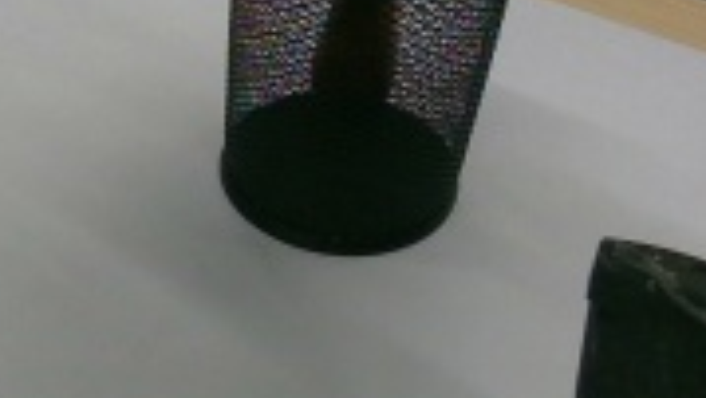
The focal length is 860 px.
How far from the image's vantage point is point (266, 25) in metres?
0.24

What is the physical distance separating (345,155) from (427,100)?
1.11 inches

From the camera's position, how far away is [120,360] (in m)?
0.23

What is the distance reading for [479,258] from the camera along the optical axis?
0.937 feet

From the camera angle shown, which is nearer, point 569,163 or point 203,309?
point 203,309

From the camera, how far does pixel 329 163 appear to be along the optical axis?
10.17 inches

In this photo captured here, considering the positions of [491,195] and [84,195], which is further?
[491,195]

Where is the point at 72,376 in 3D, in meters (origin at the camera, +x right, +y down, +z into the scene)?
(-0.078, 0.049, 0.228)

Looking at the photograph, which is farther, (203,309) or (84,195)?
(84,195)

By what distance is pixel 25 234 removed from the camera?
26.5cm

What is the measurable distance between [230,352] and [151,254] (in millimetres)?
46

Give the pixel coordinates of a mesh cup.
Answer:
(345,120)

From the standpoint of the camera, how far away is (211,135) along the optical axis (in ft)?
1.04

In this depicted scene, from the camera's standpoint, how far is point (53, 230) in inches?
10.56

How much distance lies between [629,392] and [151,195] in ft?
0.71

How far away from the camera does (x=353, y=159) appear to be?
0.26 metres

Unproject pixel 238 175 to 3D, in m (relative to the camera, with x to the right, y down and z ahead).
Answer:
(-0.038, -0.008, 0.281)

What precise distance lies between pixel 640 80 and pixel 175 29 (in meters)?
0.19
